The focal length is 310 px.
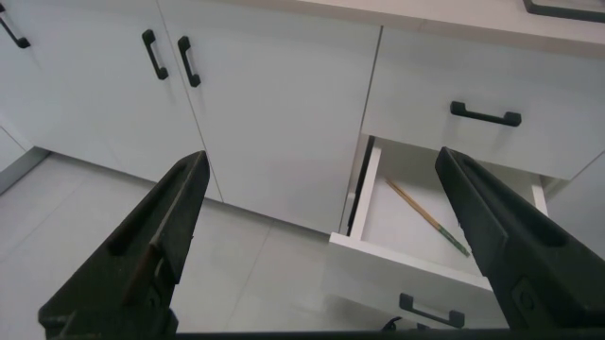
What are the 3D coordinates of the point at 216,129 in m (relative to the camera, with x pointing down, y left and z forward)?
(-0.101, 0.203, 0.761)

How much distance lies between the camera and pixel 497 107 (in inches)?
19.70

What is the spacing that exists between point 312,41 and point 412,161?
44.6cm

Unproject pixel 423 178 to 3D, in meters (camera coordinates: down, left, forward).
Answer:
(0.017, -0.309, 0.779)

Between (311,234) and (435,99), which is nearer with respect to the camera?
(435,99)

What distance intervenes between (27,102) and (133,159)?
0.34m

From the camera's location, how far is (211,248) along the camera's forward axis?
1043mm

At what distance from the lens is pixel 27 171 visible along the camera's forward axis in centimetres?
121.3

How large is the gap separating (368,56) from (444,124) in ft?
0.61

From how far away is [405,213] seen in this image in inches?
28.22

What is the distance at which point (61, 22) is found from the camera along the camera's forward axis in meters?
0.66

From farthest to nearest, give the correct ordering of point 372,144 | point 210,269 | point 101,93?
point 210,269, point 101,93, point 372,144

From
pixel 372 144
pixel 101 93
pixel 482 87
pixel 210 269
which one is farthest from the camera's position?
pixel 210 269

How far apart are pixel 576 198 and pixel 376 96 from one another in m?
0.43

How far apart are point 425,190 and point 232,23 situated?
0.56m

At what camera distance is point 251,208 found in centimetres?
100.0

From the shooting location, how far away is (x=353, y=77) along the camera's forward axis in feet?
1.79

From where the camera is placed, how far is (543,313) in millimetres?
75

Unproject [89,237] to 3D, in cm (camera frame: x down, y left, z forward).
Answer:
(22.9, 72.2, 105.9)

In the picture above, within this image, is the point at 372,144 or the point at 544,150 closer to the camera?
the point at 544,150

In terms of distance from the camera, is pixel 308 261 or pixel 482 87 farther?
pixel 308 261

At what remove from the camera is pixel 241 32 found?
543mm

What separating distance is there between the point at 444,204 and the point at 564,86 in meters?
0.35
